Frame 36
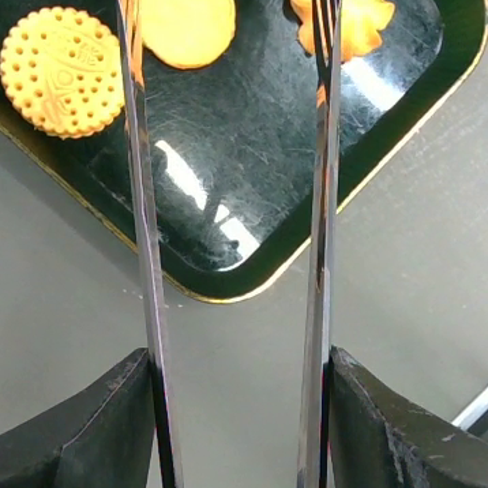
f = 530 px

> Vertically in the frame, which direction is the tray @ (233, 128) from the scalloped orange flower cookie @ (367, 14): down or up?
down
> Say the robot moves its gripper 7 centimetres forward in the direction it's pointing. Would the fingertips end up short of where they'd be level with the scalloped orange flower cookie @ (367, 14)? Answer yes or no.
Yes.
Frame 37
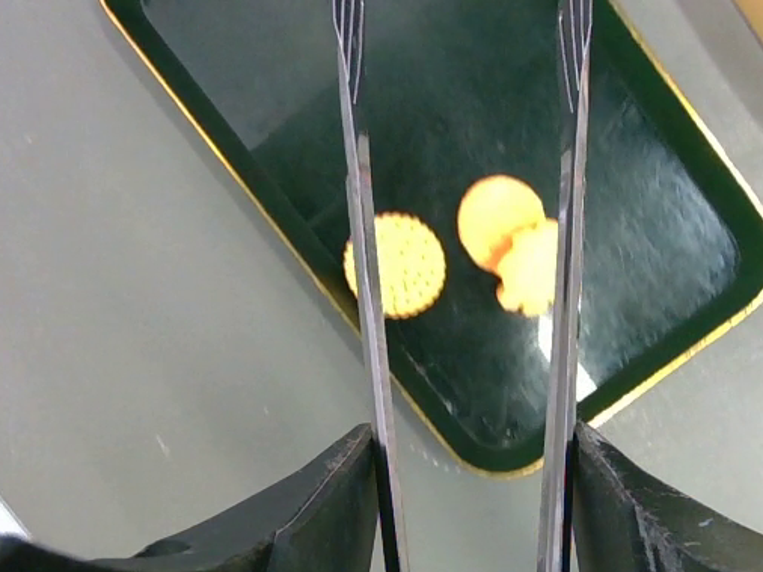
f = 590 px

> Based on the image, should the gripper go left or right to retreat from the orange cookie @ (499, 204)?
left
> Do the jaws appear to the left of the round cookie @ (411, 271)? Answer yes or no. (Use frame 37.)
No.
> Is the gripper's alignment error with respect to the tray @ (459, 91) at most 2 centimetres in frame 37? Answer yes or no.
Yes.
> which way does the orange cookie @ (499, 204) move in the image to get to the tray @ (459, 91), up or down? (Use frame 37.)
up
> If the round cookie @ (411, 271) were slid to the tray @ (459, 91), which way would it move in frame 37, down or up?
up
